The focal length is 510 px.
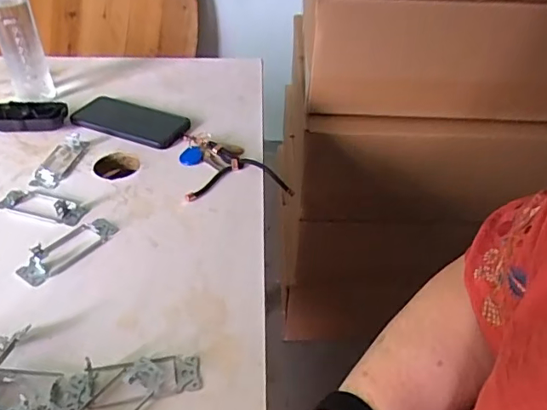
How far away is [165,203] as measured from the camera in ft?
1.947

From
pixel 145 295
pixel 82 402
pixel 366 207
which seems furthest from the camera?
pixel 366 207

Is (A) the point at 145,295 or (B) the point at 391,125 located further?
(B) the point at 391,125

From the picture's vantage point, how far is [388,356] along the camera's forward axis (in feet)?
1.212

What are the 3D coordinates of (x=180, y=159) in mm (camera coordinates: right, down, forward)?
(-120, -59, 661)

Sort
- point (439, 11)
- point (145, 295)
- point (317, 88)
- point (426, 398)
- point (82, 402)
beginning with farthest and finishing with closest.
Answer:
point (317, 88) > point (439, 11) > point (145, 295) > point (82, 402) > point (426, 398)

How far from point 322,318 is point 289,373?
6.23 inches

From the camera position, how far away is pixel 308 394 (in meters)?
1.197

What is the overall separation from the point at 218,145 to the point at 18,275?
280 mm

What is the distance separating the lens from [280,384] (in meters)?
1.209

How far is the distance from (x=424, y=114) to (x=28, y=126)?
0.634m

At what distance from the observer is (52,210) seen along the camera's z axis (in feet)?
1.894

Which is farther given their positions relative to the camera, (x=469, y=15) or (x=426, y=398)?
(x=469, y=15)

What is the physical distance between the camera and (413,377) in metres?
0.360

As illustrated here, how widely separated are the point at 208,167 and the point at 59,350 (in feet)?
0.949

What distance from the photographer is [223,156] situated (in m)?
0.659

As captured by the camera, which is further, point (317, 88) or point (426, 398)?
point (317, 88)

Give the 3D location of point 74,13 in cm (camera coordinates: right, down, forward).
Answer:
(-57.4, -55.4, 147.7)

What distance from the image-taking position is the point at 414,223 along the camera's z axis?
1.031m

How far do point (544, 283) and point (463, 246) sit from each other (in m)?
0.853

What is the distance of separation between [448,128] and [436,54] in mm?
127

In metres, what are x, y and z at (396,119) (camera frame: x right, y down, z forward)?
(0.211, -0.146, 0.867)

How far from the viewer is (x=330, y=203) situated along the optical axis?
38.60 inches
